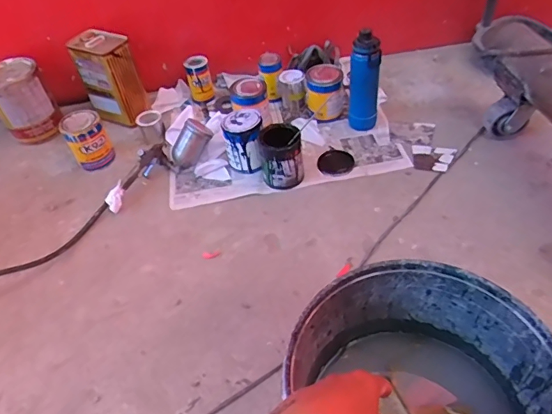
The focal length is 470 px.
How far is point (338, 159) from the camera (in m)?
1.228
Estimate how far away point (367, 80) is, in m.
1.184
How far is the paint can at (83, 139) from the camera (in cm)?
129.0
